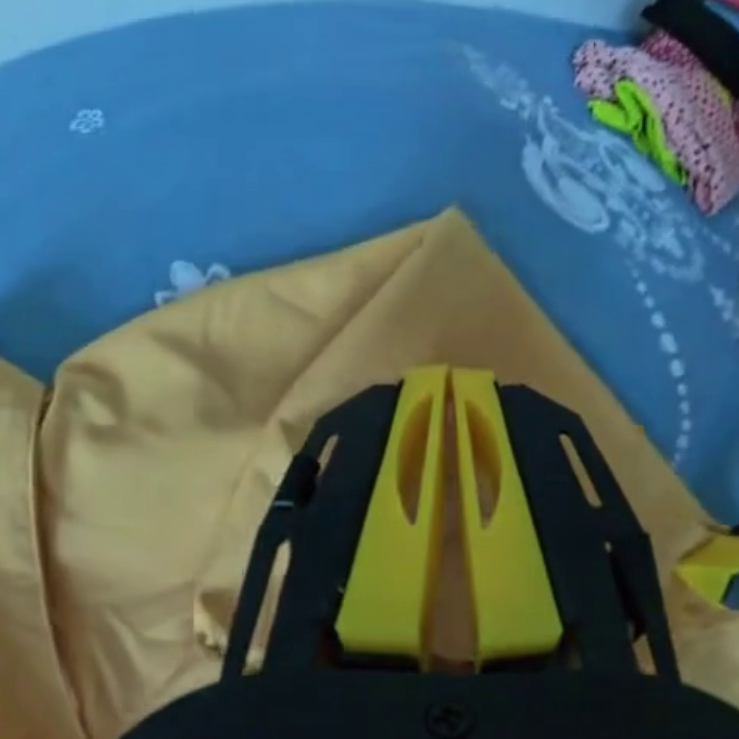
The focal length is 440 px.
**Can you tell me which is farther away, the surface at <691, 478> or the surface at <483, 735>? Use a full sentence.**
From the camera's viewpoint, the farther of the surface at <691, 478> and the surface at <483, 735> is the surface at <691, 478>.

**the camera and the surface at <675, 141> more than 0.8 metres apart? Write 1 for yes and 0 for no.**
0

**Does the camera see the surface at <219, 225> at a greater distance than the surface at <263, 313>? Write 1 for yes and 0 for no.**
1

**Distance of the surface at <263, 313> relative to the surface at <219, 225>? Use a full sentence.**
The surface at <219, 225> and the surface at <263, 313> are 0.058 metres apart.

